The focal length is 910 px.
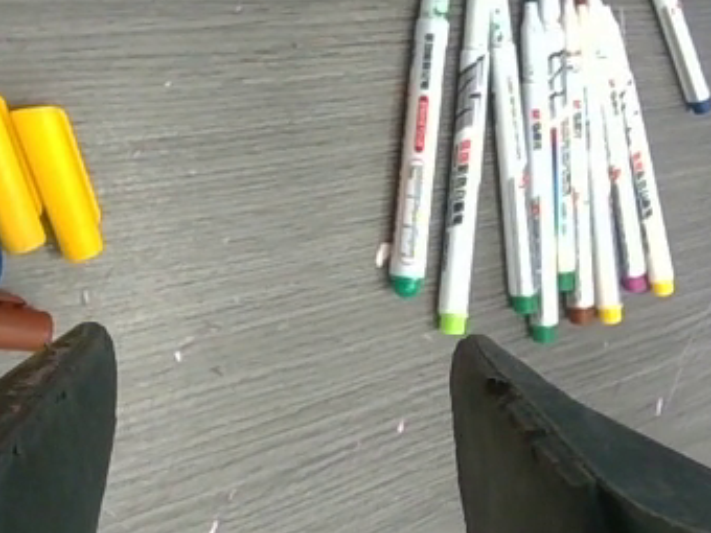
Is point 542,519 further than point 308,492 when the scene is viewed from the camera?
No

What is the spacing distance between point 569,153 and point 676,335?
0.405 feet

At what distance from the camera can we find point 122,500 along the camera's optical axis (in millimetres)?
256

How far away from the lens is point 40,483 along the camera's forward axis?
0.335 ft

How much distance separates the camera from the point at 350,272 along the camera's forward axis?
299 millimetres

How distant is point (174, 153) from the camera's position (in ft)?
0.832

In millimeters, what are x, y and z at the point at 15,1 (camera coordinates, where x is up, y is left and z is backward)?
(67, 86, -221)

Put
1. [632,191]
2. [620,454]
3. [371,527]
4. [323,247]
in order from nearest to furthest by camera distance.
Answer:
[620,454]
[323,247]
[371,527]
[632,191]

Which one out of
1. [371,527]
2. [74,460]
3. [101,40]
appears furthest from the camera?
[371,527]

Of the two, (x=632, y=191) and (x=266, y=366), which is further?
(x=632, y=191)

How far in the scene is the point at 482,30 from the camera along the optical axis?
0.314 meters

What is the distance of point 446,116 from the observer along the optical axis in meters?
0.318

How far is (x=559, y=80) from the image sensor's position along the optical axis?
341 millimetres

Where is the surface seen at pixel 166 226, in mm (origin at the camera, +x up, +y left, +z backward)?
(11, 54, -255)

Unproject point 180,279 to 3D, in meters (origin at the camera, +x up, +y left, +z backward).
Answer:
(-0.004, 0.051, -0.260)

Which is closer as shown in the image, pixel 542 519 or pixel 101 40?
pixel 542 519

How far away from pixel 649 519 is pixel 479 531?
0.054 metres

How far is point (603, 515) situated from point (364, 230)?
227mm

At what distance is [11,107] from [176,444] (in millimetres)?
108

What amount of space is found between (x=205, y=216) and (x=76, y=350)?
0.457 ft

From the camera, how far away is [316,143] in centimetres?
28.5

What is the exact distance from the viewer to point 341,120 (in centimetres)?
29.0

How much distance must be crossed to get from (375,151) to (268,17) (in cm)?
5.8
